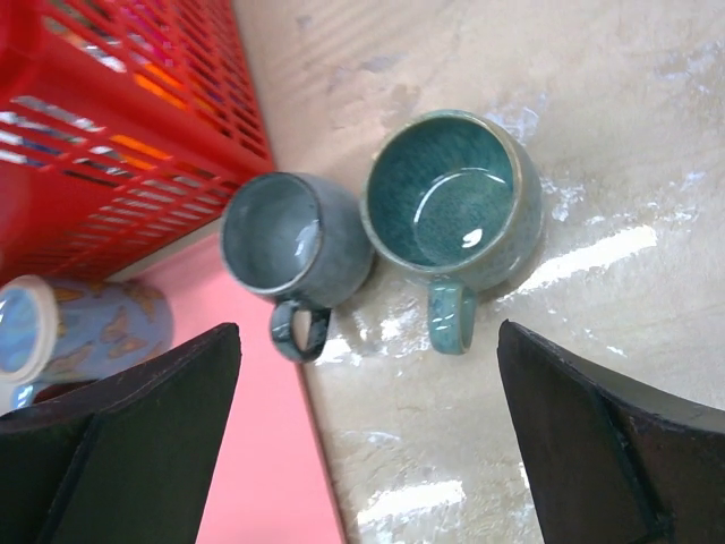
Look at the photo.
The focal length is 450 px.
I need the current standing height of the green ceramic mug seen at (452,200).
Its top is 3.4 inches up.

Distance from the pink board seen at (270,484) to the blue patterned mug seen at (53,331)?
The distance is about 7.9 inches.

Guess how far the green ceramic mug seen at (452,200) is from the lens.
Around 12.4 inches.

